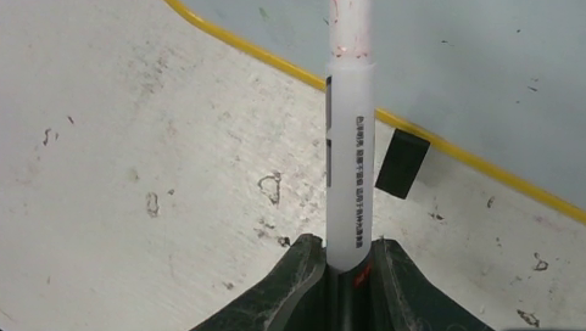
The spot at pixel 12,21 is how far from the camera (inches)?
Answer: 10.5 inches
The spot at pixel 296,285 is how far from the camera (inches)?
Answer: 4.0 inches
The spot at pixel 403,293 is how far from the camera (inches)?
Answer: 3.7 inches
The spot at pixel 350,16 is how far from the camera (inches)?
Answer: 3.9 inches
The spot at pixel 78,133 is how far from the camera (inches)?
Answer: 10.3 inches
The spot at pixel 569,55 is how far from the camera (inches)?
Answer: 5.0 inches
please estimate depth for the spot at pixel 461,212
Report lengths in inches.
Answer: 8.3 inches
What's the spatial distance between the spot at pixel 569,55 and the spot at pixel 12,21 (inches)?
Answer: 9.7 inches
